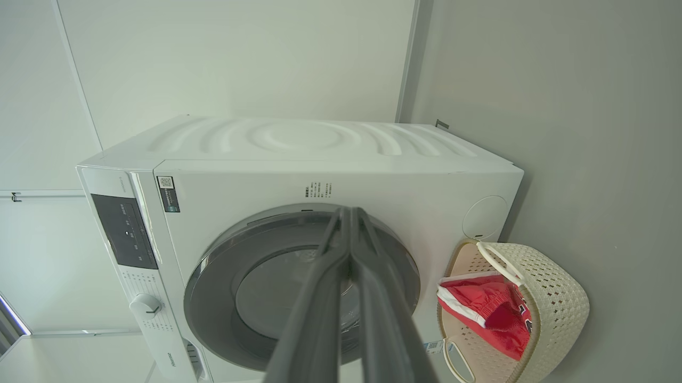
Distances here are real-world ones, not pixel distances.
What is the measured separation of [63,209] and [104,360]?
0.858m

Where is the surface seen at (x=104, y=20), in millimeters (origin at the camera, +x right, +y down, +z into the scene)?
(-727, -598, 766)

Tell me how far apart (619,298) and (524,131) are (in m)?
0.340

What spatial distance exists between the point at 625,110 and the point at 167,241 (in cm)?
70.2

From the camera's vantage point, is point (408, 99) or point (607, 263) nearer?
point (607, 263)

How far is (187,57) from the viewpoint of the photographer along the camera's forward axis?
32.91 inches

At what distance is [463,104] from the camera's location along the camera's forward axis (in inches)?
28.74

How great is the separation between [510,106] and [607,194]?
0.929 ft

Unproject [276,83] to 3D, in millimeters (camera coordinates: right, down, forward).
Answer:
(-216, -447, 896)

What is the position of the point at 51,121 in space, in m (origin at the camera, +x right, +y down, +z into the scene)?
(-0.988, -0.319, 0.854)

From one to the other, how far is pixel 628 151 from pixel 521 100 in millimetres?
243

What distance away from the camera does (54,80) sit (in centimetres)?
80.6

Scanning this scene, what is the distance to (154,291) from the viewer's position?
45.0cm

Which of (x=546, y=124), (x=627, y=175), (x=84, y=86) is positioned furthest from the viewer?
(x=84, y=86)

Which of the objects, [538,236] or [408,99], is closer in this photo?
[538,236]

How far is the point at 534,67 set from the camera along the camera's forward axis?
50.5 cm

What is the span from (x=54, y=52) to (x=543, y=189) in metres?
1.401

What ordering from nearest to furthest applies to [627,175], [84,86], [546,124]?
[627,175] < [546,124] < [84,86]

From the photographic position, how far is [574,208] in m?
0.423

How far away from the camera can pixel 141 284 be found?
44.2 cm

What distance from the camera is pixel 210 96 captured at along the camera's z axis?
2.922ft

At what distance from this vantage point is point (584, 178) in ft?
1.342
